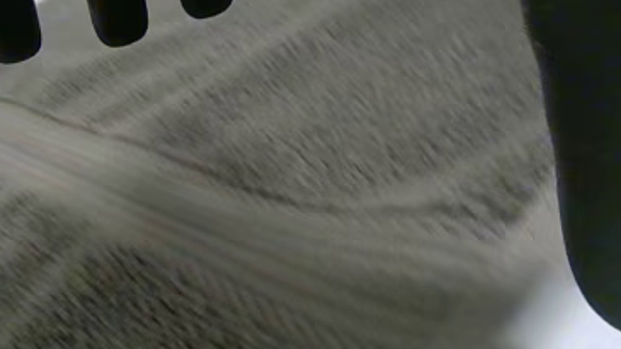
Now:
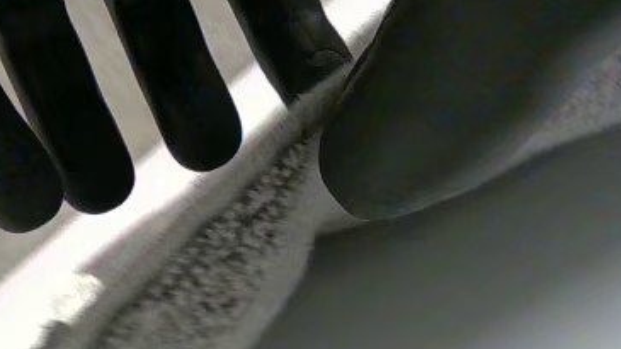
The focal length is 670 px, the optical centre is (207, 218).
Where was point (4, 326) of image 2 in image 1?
out of view
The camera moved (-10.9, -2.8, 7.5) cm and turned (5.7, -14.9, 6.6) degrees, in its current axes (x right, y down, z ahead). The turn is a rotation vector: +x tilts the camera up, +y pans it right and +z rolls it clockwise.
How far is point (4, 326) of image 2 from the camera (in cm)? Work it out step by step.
Same point in image 1: out of view, so can't triangulate
Estimated depth ≈ 51.9 cm
